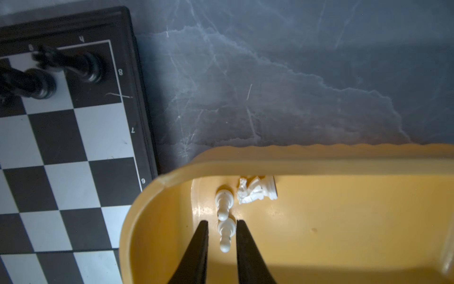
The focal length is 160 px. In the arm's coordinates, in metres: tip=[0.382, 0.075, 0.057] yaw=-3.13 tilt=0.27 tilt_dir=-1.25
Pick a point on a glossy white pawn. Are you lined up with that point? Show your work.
Glossy white pawn: at (225, 233)
Where the gripper would land: (223, 196)
Offset right in the image ~ 0.002 m
Offset up in the image ~ -0.026 m
Image right, in the arm's axes = (cos(yaw), sin(yaw)) = (cos(-3.13), sin(-3.13)) = (-1.000, -0.012)
Image up, in the arm's axes = (-sin(yaw), cos(yaw)) = (0.012, -1.000)
Move = offset right * image right + offset up * image up = 0.002 * (-1.000, -0.012) + (-0.026) * (0.012, -1.000) = (-0.002, 0.026) m
New position = tip + move = (0.382, 0.075) + (-0.002, 0.026) = (0.380, 0.101) m
Length of the move = sqrt((-0.002)**2 + 0.026**2) = 0.026 m
Lined up (within 0.02 m)? 0.026 >= 0.02, so no
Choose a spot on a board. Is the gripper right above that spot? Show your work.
Board: at (62, 147)
Where the gripper would land: (223, 196)
Offset right in the image ~ -0.117 m
Offset up in the image ~ 0.039 m
Image right, in the arm's axes = (cos(yaw), sin(yaw)) = (cos(-3.13), sin(-3.13)) = (-1.000, -0.012)
Image up, in the arm's axes = (-sin(yaw), cos(yaw)) = (0.012, -1.000)
Move = offset right * image right + offset up * image up = -0.117 * (-1.000, -0.012) + 0.039 * (0.012, -1.000) = (0.117, -0.038) m
New position = tip + move = (0.382, 0.075) + (0.117, -0.038) = (0.499, 0.037) m
Length of the move = sqrt(0.117**2 + (-0.038)**2) = 0.123 m
Lined up (within 0.02 m)? 0.123 >= 0.02, so no
